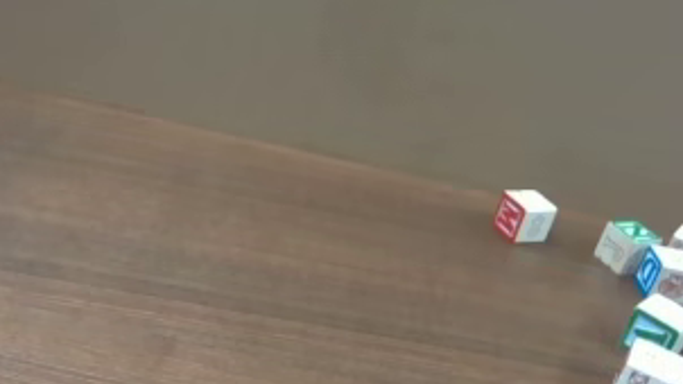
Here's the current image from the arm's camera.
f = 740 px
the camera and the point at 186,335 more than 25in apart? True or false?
False.

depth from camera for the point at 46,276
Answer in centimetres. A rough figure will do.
Around 40cm.

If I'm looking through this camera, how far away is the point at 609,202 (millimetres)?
Around 640mm.

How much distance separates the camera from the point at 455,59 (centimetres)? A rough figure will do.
Around 60cm.

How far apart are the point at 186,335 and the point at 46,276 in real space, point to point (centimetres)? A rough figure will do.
Around 9cm.

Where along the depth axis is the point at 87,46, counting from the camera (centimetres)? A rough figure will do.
Around 62cm.

